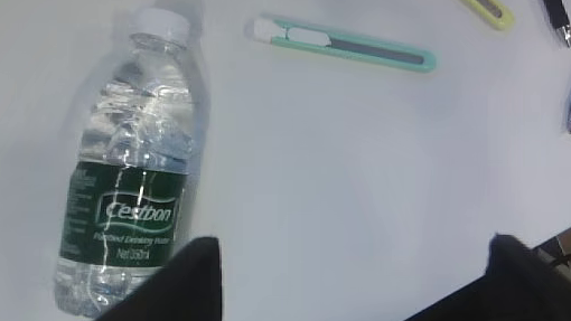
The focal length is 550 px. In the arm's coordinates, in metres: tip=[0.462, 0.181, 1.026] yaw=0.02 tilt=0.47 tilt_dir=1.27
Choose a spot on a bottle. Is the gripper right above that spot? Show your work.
Bottle: at (138, 143)
Where the gripper would land: (289, 204)
Offset right in the image: about -0.087 m
Offset up in the image: about 0.037 m
Image right, in the arm's axes = (cos(yaw), sin(yaw)) = (cos(0.02), sin(0.02)) = (1.000, 0.020)
Image up, in the arm's axes = (-sin(yaw), cos(yaw)) = (-0.020, 1.000)
Move = offset right * image right + offset up * image up = -0.087 * (1.000, 0.020) + 0.037 * (-0.020, 1.000) = (-0.088, 0.035) m
Goal = tip + move = (0.462, 0.181) + (-0.088, 0.035) = (0.374, 0.216) m
Distance to move = sqrt((-0.088)^2 + 0.035^2) = 0.095 m
Lined up (within 0.02 m)? 0.095 >= 0.02, so no
